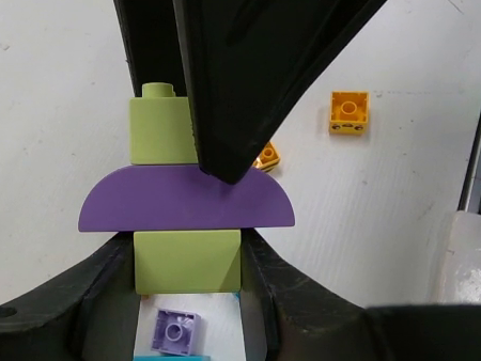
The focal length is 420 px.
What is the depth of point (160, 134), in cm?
11.8
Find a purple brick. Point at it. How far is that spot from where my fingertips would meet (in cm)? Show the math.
Where the fingertips would meet: at (188, 234), depth ≈ 14.9 cm
Purple brick: at (176, 329), depth ≈ 32.0 cm
Forward = object depth − fingertip depth = 32.0 − 14.9 = 17.1 cm
Right of the fingertips ≈ -1.6 cm
Down from the fingertips ≈ 9.2 cm
Total distance = √(forward² + right² + down²) = √(17.1² + (-1.6)² + 9.2²) = 19.5 cm
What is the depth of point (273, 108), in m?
0.104
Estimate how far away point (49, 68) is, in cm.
47.8
